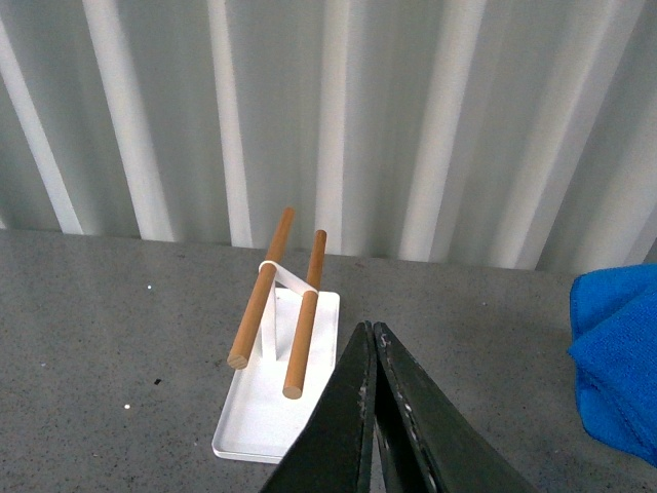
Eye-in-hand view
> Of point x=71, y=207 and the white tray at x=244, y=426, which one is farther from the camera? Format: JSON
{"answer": "point x=71, y=207"}
